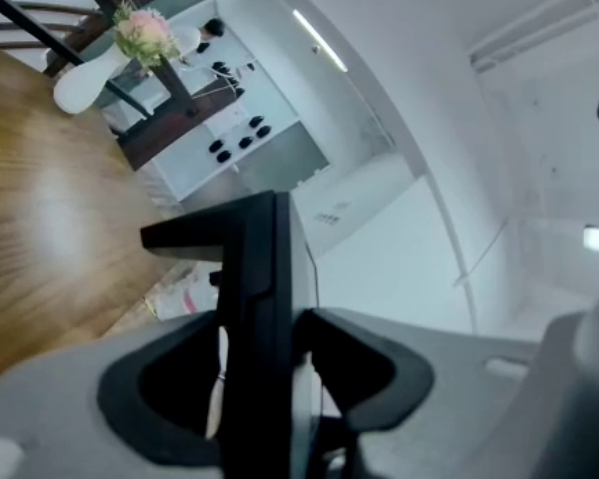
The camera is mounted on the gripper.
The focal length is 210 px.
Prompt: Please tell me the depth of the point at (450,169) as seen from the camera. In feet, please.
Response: 5.1 ft

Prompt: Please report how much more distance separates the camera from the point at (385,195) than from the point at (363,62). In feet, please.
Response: 1.9 ft

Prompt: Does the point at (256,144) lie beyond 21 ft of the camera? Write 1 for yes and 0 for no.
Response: 0

